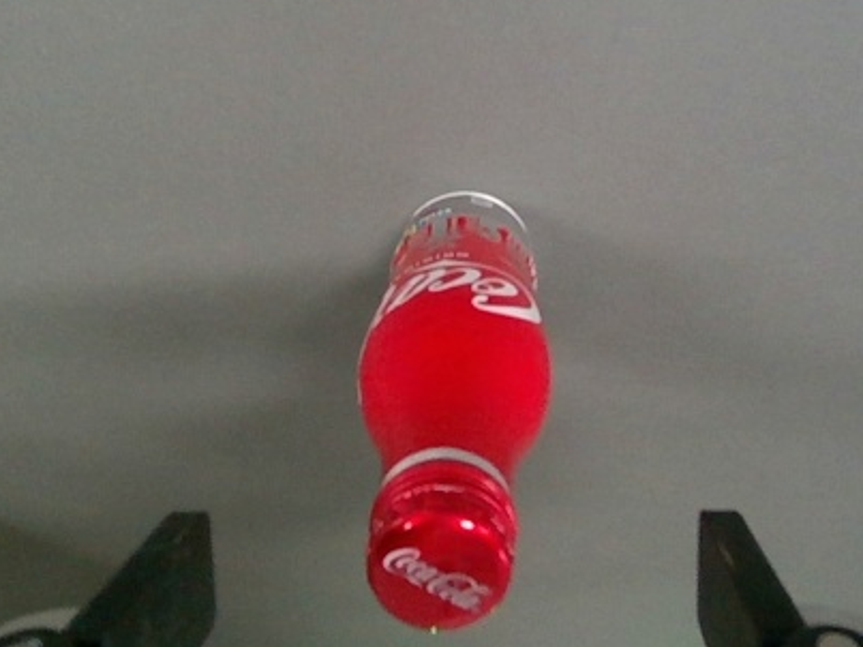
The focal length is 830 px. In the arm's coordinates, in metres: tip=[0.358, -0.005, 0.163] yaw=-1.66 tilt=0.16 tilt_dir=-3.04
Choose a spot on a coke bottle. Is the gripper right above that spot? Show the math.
Coke bottle: at (450, 399)
Going straight down, the gripper lands at: (446, 521)
Offset right in the picture ≈ 0.000 m
Offset up in the picture ≈ 0.007 m
Picture right, in the arm's axes = (cos(yaw), sin(yaw)) = (cos(-1.66), sin(-1.66)) = (-0.089, -0.996)
Picture up, in the arm's axes = (-sin(yaw), cos(yaw)) = (0.996, -0.089)
Move = offset right * picture right + offset up * picture up = 0.000 * (-0.089, -0.996) + 0.007 * (0.996, -0.089) = (0.007, -0.001) m
Target = tip + move = (0.358, -0.005) + (0.007, -0.001) = (0.365, -0.006) m
Length of the move = sqrt(0.007^2 + (-0.001)^2) = 0.007 m
Lined up (within 0.02 m)? 0.007 < 0.02, so yes
